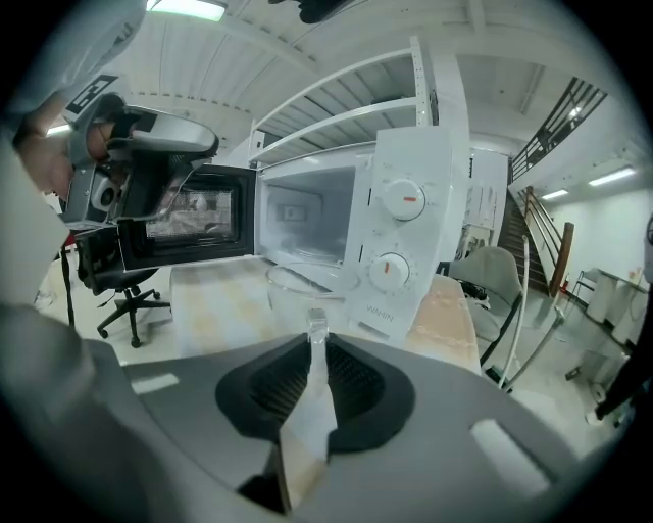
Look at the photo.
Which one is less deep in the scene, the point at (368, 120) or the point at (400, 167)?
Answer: The point at (400, 167).
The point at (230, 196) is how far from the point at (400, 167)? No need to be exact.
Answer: 39 centimeters.
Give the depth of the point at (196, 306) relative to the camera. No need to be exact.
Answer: 20 centimeters.
